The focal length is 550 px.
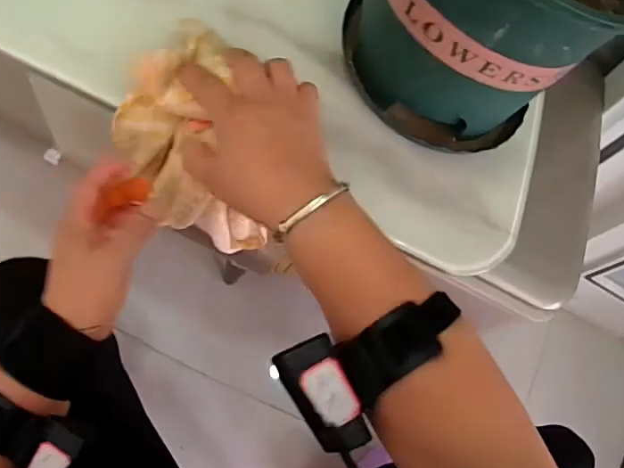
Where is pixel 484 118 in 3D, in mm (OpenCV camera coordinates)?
(139, -85, 411)

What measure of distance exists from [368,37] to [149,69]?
0.568 feet

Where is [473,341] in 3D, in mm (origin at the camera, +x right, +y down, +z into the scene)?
(97, 64, 309)

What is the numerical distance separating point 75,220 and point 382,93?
0.26 meters

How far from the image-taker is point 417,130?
0.44 meters

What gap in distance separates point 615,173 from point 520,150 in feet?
0.74

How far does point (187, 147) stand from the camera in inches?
14.60

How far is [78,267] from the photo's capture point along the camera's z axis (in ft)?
1.06

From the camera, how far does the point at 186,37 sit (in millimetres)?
387

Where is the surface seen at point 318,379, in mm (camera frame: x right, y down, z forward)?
(6, 80, 297)

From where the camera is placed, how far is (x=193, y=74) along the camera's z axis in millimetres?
373

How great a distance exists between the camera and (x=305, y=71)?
0.44 meters

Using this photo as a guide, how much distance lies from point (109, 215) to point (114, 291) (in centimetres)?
8.4

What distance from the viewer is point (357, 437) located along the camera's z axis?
297 millimetres

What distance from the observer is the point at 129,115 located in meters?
0.39

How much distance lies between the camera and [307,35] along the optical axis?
0.45 metres

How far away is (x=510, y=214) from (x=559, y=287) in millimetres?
119

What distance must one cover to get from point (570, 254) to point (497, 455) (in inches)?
11.70
